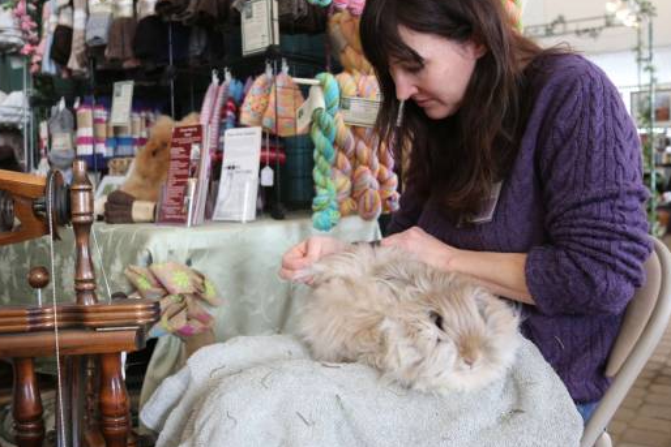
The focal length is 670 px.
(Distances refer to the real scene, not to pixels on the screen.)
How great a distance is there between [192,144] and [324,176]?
434mm

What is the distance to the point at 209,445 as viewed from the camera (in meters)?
0.77

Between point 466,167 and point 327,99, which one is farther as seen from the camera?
point 327,99

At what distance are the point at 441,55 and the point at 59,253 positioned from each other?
4.90ft

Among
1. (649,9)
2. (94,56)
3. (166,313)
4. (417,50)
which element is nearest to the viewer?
(417,50)

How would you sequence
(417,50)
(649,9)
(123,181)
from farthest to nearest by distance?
(649,9)
(123,181)
(417,50)

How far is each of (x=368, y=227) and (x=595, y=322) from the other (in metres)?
1.36

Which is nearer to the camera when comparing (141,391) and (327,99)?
(141,391)

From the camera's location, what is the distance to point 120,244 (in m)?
1.89

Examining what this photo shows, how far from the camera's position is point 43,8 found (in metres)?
3.45

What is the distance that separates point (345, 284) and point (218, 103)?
1667 mm

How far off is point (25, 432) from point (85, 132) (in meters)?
2.40

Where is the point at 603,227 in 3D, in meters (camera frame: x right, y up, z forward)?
(0.36, -0.01, 0.90)

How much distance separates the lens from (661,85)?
386 inches

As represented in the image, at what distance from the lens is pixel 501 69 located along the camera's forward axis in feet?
3.32

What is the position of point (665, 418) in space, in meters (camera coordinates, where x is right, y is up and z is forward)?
(1.24, -0.74, 2.54)

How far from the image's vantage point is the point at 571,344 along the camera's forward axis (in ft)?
3.23

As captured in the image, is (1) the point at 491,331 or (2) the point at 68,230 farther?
(2) the point at 68,230

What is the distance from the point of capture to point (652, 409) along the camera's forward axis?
2.64 m

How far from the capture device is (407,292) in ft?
3.03

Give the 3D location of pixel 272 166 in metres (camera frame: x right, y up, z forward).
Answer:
(-0.23, 0.21, 2.38)

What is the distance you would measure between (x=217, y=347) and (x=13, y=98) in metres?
3.04

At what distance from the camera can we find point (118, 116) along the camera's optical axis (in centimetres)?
284
